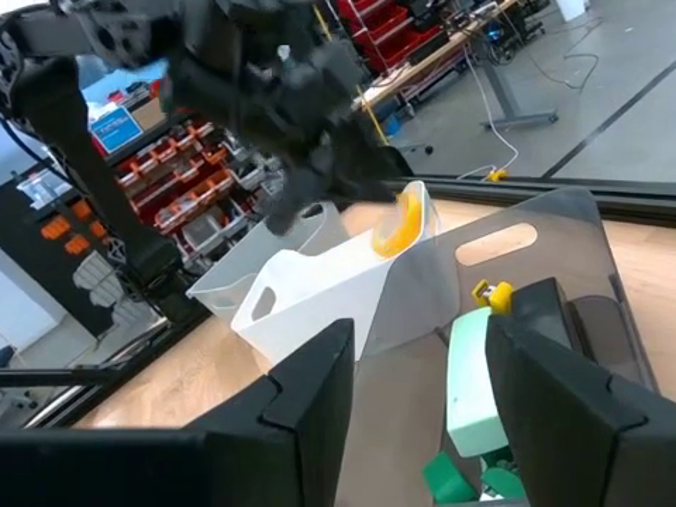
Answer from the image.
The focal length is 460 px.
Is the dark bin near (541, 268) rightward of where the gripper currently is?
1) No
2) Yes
2
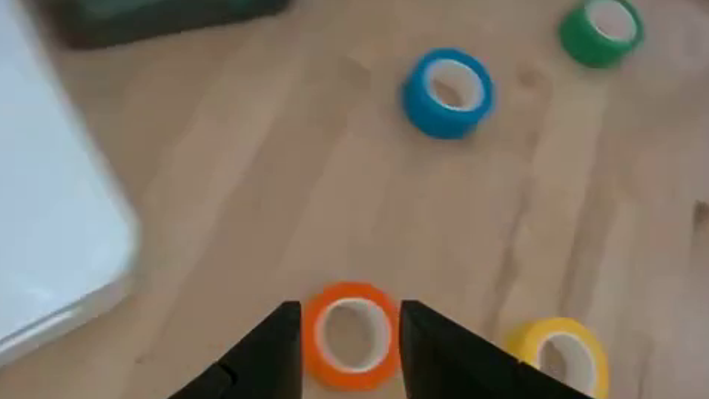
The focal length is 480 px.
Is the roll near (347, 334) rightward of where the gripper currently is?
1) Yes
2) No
1
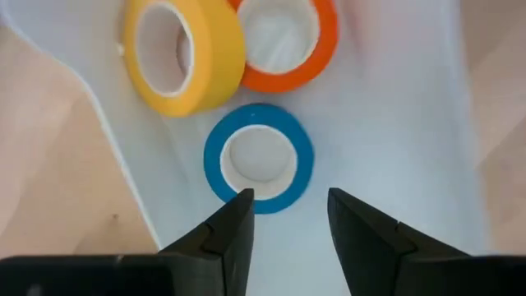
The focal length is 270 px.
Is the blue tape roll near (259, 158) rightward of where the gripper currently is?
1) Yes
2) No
2
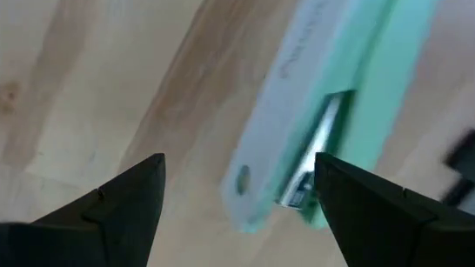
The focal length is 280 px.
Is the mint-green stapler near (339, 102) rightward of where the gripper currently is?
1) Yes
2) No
1
